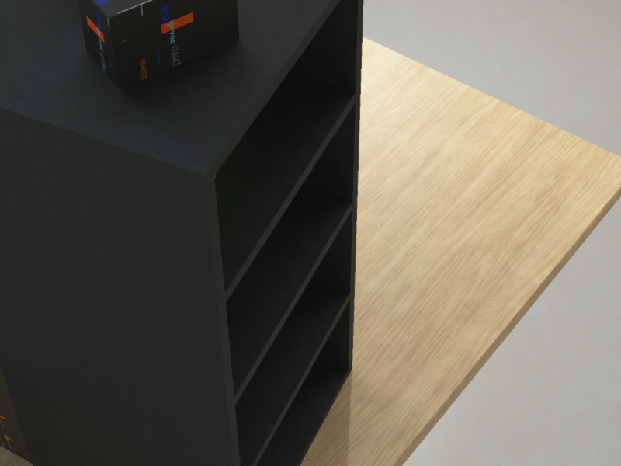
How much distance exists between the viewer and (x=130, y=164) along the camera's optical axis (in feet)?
3.548

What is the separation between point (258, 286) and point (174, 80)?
35.2 centimetres

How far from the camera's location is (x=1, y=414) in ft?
5.301

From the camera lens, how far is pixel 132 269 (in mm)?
1197

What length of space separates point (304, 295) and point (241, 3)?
1.713ft

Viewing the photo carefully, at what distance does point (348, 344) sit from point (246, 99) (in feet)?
2.190

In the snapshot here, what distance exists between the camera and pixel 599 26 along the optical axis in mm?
3369

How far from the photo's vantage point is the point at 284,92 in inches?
54.15

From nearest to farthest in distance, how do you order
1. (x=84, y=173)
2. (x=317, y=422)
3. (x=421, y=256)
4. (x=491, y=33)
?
(x=84, y=173) < (x=317, y=422) < (x=421, y=256) < (x=491, y=33)

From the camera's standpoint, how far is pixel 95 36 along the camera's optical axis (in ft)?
3.656

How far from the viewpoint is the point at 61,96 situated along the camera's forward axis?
1.115 meters

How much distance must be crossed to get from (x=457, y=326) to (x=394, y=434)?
0.210 m

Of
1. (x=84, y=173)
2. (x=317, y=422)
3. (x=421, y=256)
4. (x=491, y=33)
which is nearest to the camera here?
(x=84, y=173)

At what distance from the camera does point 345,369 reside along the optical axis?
1.758 meters

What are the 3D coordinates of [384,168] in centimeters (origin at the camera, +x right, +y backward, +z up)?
(12.1, -204.5, 10.6)

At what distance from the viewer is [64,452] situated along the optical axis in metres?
1.552

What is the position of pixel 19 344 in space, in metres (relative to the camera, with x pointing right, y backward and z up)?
(-0.326, -1.404, -0.125)

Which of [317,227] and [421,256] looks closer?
[317,227]

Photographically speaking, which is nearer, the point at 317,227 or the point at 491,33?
the point at 317,227

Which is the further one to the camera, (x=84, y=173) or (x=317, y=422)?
(x=317, y=422)

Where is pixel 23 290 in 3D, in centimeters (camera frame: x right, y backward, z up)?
(-30.1, -131.5, -6.1)

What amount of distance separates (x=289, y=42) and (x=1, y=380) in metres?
0.632

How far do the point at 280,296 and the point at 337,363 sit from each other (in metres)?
0.376
